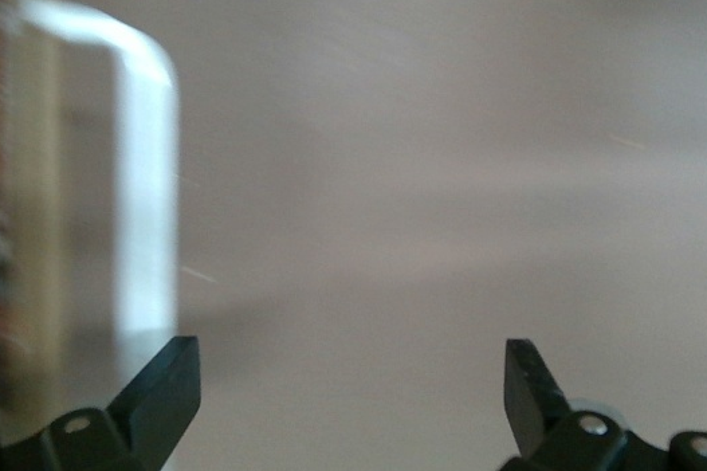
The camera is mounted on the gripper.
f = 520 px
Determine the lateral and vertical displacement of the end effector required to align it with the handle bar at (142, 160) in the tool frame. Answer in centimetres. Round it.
It's 13 cm left and 6 cm up.
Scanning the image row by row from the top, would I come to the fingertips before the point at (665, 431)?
Yes.
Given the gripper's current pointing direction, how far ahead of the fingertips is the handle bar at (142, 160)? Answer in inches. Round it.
Approx. 5 in.
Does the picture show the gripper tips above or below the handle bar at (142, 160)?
The gripper tips appear below the handle bar at (142, 160) in the picture.
